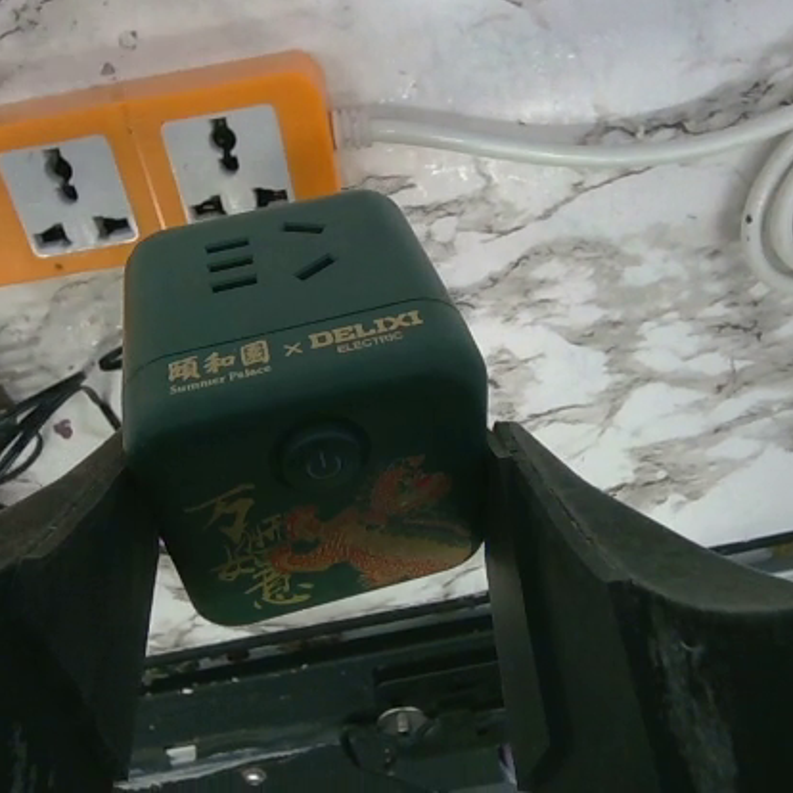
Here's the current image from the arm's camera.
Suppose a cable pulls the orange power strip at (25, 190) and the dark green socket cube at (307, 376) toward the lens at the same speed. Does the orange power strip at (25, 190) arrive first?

No.

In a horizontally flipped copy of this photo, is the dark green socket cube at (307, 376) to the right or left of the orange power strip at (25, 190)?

Left.

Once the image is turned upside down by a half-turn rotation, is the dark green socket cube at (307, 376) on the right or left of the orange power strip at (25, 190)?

Left.

